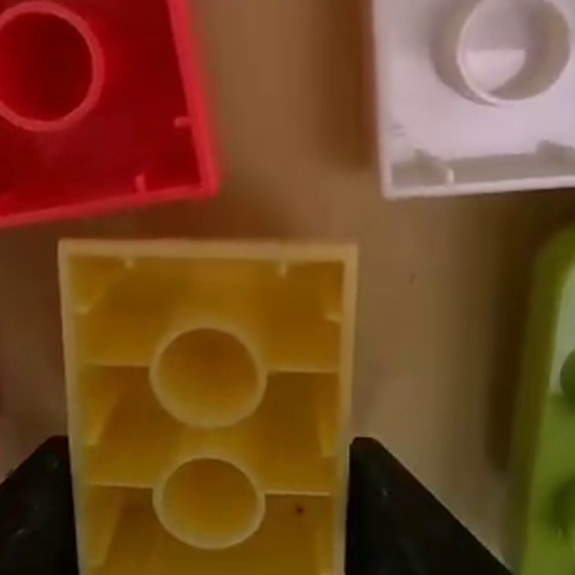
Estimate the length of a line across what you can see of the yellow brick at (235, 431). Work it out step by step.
Real span ≈ 3.2 cm
Edges: (69, 425), (348, 436)
Span in pixels = √((348 - 69)² + (436 - 425)²) = 279 px
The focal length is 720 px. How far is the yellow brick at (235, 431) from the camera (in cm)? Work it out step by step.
Distance from the camera = focal length × real span / span in pixels = 720 × 3.2 / 279 = 8.3 cm
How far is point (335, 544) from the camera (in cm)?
8.2
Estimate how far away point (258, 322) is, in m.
0.08
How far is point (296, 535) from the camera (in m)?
0.09
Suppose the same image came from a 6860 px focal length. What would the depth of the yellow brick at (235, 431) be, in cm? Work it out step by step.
Distance from the camera = focal length × real span / span in pixels = 6860 × 3.2 / 279 = 78.7 cm
